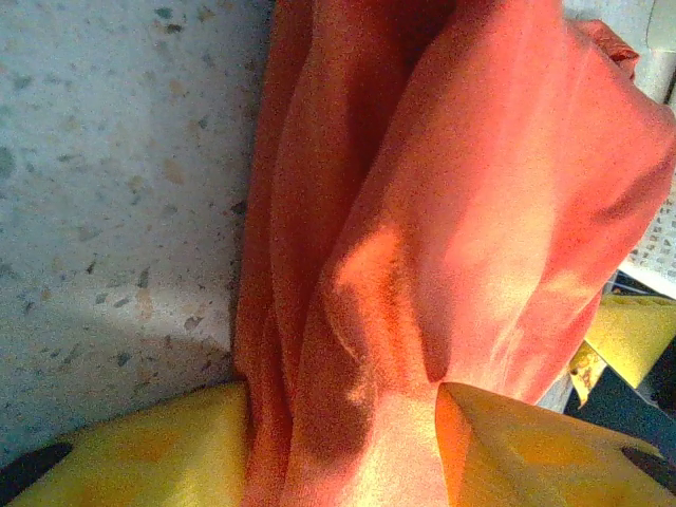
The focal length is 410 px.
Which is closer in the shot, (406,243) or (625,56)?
(406,243)

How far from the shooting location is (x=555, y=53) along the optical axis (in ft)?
0.33

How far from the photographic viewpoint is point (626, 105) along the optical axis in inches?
5.62

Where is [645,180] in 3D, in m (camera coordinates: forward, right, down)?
(0.166, 0.126, -0.030)

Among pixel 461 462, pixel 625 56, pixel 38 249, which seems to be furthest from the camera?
pixel 625 56

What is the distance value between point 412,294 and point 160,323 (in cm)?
5.0

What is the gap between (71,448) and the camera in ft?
0.20

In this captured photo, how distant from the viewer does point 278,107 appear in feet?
0.24

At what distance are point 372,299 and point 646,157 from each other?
0.485 feet

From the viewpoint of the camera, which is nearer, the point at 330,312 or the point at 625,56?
the point at 330,312

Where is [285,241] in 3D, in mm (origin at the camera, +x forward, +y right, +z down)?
(76, -10, -2)

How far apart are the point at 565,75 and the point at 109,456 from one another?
0.446 ft

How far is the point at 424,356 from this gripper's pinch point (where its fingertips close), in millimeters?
22

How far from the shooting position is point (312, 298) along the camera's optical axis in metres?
0.08

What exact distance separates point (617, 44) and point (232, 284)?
0.20 m

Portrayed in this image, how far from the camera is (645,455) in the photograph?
0.06 m

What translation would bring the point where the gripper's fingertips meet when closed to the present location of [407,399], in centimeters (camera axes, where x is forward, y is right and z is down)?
(0.6, 1.5, 0.1)

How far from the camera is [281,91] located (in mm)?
73

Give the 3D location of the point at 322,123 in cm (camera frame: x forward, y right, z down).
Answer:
(7.2, -0.3, -2.3)

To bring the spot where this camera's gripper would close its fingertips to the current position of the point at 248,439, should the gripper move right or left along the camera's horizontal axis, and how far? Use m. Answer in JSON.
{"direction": "left", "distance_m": 0.021}

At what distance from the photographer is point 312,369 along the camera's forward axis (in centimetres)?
7.9

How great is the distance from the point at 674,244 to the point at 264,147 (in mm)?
522

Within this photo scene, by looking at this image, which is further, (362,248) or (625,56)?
(625,56)

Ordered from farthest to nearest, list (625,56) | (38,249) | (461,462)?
1. (625,56)
2. (461,462)
3. (38,249)

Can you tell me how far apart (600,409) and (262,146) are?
83.6 centimetres

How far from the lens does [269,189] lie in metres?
0.08

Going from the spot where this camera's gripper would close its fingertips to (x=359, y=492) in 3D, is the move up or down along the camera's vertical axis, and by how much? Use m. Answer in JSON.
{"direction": "down", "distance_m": 0.021}
